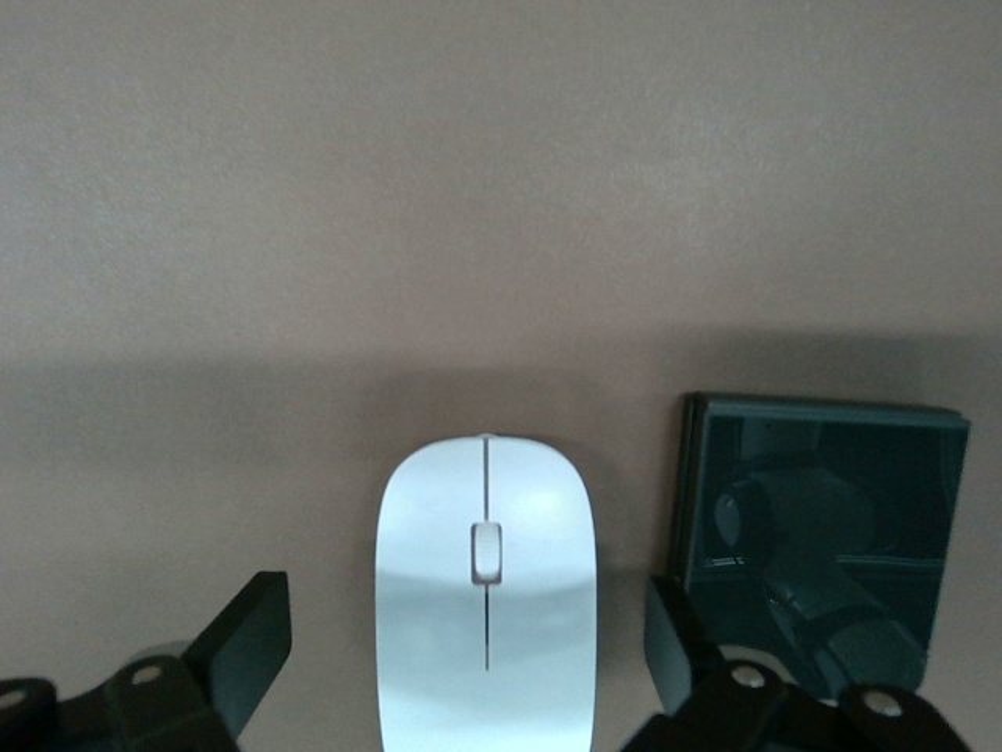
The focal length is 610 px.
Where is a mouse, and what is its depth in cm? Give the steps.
Location: (486, 533)
Edges: (374, 592), (595, 592)
Span in the image = 595 − 374 = 221 px
True span ≈ 5.5 cm
Depth = focal length × true span ÷ span in the image = 610 × 5.5 ÷ 221 = 15.2 cm
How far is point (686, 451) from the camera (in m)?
0.163
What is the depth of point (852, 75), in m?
0.156
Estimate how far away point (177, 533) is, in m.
0.168
